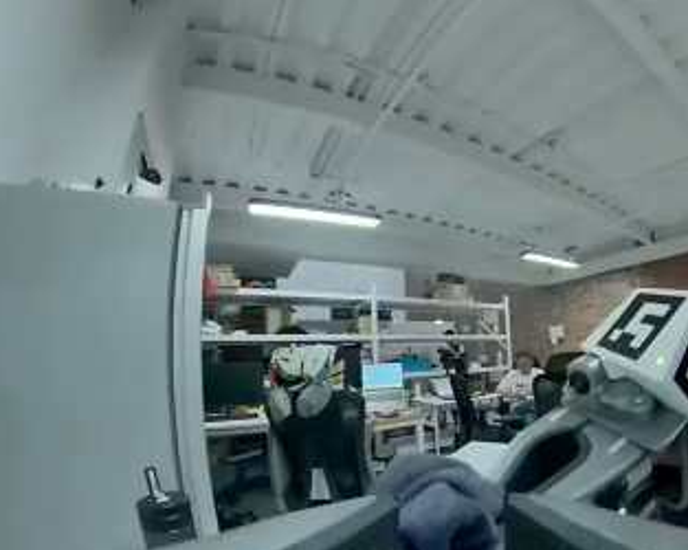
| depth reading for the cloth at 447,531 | 0.1 m |
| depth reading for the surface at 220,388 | 2.8 m |
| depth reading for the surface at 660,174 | 2.3 m |
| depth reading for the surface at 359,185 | 3.5 m |
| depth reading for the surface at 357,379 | 2.9 m |
